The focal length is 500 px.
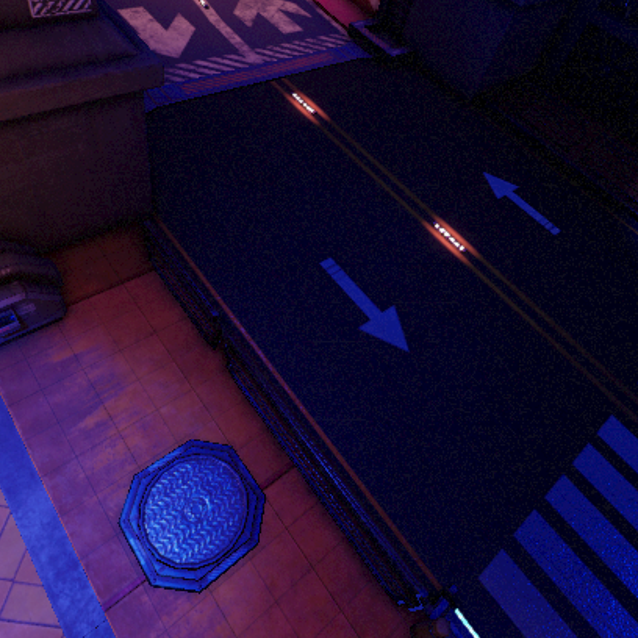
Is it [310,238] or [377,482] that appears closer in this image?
[377,482]

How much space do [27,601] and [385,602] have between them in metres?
5.13

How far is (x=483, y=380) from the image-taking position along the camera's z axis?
36.4ft

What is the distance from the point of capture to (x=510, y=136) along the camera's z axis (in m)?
16.7

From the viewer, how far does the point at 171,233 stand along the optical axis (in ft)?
37.9

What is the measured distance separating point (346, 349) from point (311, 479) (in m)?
2.86

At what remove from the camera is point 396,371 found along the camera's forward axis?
10.8 metres

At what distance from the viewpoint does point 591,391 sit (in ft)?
37.7

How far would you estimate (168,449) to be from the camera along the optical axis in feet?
29.0

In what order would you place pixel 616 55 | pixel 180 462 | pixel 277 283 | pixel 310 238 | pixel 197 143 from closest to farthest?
pixel 180 462
pixel 277 283
pixel 310 238
pixel 197 143
pixel 616 55

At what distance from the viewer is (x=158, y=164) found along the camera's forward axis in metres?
12.7

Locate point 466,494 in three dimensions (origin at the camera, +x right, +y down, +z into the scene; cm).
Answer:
(274, 319, 967)

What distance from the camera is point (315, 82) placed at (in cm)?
1619

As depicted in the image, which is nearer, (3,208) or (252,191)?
(3,208)

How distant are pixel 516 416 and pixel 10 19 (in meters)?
11.5

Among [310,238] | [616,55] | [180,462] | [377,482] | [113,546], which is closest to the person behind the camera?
[113,546]

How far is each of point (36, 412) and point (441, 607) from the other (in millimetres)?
7302

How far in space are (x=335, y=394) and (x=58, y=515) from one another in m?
5.00

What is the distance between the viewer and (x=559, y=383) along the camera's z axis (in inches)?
450

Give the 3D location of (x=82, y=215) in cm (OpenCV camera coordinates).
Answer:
(-486, -217, 1018)

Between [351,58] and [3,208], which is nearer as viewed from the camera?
[3,208]

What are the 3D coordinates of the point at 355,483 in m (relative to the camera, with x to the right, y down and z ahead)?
(0.67, 2.89, 9.36)

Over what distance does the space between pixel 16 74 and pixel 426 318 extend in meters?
9.11
